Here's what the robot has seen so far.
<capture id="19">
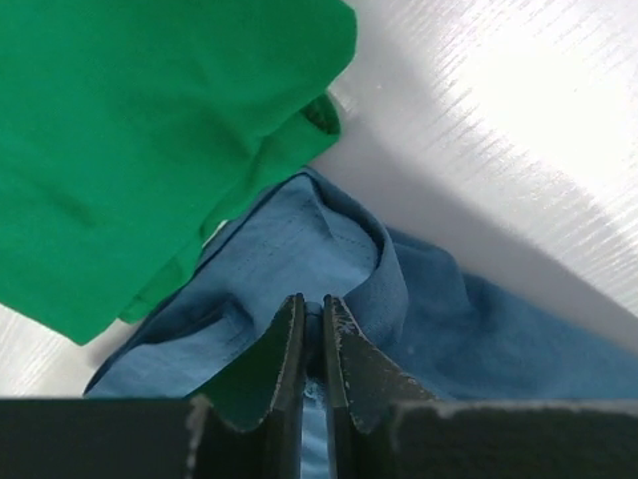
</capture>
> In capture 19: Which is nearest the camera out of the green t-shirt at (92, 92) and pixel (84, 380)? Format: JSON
{"estimate": "green t-shirt at (92, 92)"}
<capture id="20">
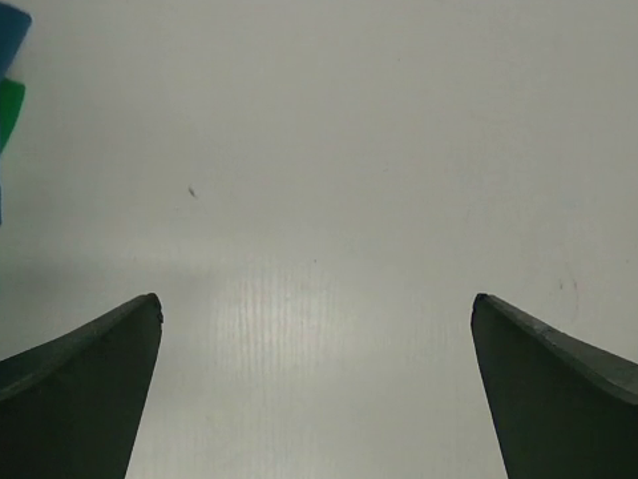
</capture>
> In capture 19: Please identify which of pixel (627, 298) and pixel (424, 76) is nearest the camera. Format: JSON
{"estimate": "pixel (424, 76)"}
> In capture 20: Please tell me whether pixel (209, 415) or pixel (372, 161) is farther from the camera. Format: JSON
{"estimate": "pixel (372, 161)"}
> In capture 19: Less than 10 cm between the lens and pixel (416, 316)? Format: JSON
{"estimate": false}
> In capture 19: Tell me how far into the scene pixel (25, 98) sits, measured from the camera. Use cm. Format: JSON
{"estimate_cm": 18.1}
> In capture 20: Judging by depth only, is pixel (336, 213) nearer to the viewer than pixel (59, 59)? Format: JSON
{"estimate": false}
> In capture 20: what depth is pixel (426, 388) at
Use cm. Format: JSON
{"estimate_cm": 35.3}
